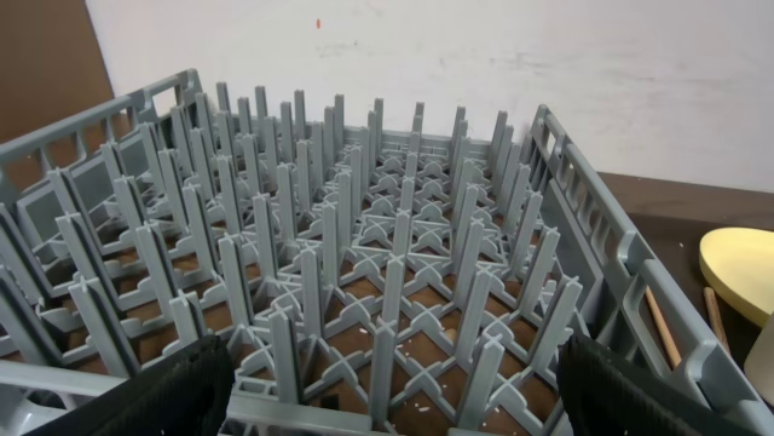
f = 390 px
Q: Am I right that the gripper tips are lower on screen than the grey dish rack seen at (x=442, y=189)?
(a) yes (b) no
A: (a)
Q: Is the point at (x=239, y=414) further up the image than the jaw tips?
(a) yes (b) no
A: (b)
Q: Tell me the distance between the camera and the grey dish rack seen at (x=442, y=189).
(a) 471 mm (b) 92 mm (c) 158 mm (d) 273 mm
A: (a)
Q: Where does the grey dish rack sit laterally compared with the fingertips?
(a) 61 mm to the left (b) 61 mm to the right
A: (b)
